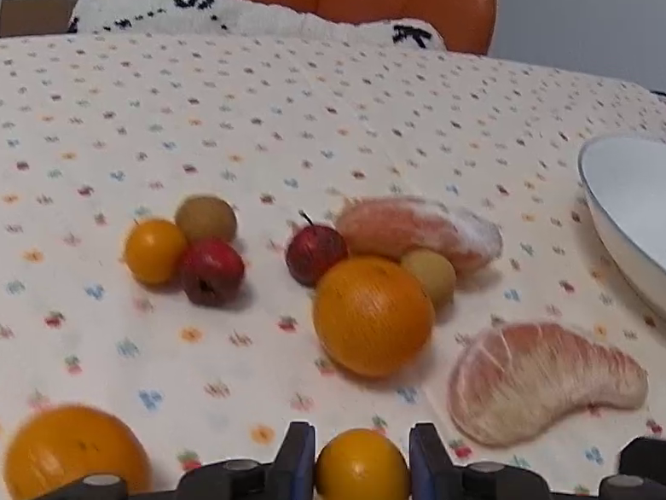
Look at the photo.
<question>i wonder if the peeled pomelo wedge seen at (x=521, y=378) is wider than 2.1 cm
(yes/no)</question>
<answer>yes</answer>
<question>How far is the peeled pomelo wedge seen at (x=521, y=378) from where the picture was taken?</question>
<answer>approximately 21.9 cm</answer>
